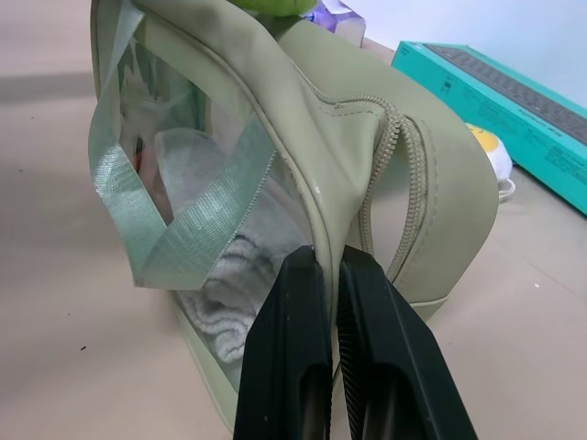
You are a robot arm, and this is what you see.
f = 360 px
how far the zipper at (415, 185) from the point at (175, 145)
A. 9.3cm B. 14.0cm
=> B. 14.0cm
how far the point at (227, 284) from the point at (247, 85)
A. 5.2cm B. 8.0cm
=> B. 8.0cm
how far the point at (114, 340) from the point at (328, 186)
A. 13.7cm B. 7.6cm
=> A. 13.7cm
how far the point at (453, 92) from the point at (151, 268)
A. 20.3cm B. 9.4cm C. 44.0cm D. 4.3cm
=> C. 44.0cm
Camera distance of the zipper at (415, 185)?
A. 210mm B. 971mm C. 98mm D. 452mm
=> C. 98mm
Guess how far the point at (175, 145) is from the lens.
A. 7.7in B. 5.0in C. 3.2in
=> A. 7.7in
